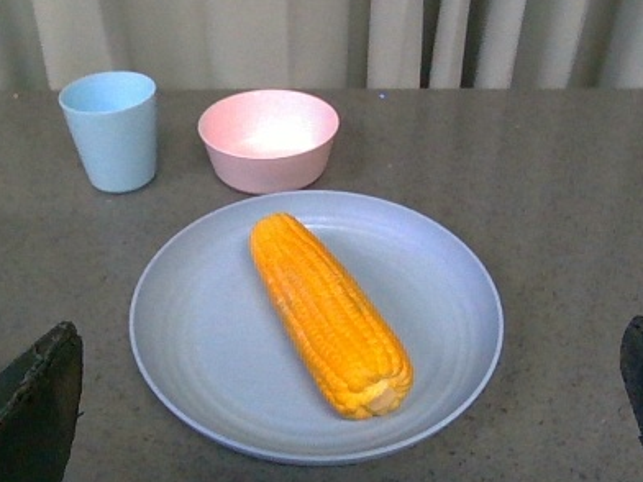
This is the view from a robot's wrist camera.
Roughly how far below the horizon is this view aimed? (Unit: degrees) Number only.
38
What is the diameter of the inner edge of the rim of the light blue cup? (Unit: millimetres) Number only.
71
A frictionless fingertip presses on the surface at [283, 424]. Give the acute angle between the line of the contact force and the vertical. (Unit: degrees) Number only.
2
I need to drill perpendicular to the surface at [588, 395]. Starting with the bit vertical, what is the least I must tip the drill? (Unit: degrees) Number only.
0
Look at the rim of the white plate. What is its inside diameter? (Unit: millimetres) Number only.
213
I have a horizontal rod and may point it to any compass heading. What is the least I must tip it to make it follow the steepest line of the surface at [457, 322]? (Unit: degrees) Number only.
27
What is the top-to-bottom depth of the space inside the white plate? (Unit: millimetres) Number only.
24
